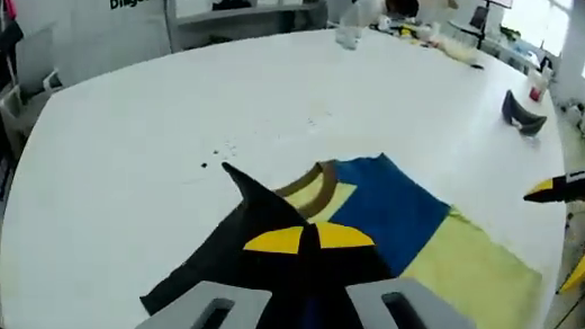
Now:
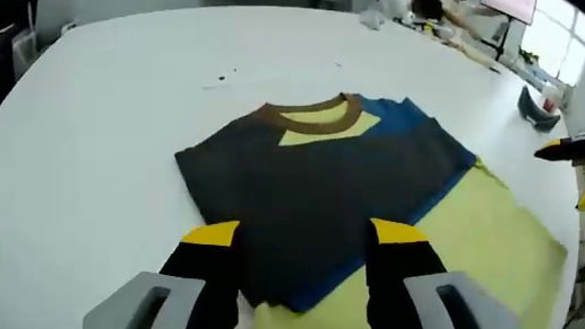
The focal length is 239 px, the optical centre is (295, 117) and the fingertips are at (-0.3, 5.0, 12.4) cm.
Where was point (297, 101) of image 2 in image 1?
[278, 184]
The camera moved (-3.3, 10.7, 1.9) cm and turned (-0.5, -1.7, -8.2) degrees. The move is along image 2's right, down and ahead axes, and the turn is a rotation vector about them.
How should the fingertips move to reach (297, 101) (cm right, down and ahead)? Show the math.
Same point in image 1: (278, 184)
Lens distortion: small
Without the rotation = (278, 184) rotated by (0.5, 1.7, 8.2) degrees = (276, 179)
Parallax in y = 179 - 101 = 78 px
Pixels from centre = 179 - 117 = 62 px
Depth = (focal length * move down - pixels from centre * move ahead) / parallax = (239 * 10.7 - 62 * 1.9) / 78 = (2557.3 - 117.8) / 78 = 2439.5 / 78 = 31.3 cm
Right of the camera = (x - centre x) * depth / focal length = (297 - 295) * 31.3 / 239 = 0.3 cm
Down from the camera = (y - centre y) * depth / focal length = (101 - 117) * 31.3 / 239 = -2.1 cm
Offset = (right, down, depth) - fingertips = (0.3, -2.1, 31.3) - (-0.3, 5.0, 12.4) = (0.6, -7.1, 18.9) cm
Would closing now pinch that exact spot? no
